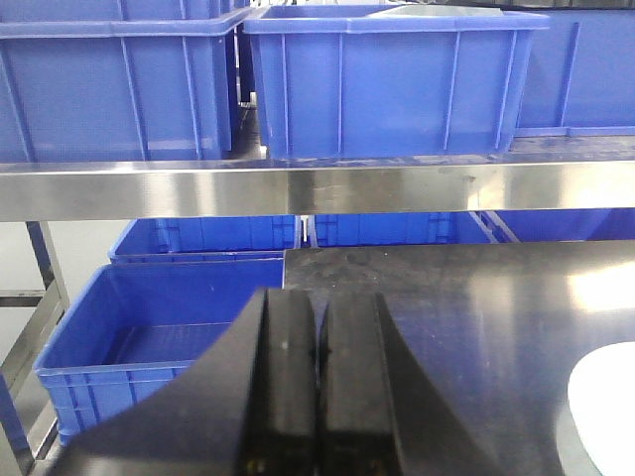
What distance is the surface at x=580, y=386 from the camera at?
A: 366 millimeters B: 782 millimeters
A: 366 millimeters
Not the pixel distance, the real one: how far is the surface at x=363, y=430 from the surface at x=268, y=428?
15 millimeters
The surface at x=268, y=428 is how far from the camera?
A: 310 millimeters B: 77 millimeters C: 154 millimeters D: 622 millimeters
B: 77 millimeters
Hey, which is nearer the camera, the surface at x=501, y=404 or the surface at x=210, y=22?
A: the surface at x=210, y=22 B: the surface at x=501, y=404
B: the surface at x=501, y=404
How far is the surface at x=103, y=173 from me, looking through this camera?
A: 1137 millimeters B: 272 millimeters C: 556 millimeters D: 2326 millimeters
C: 556 millimeters
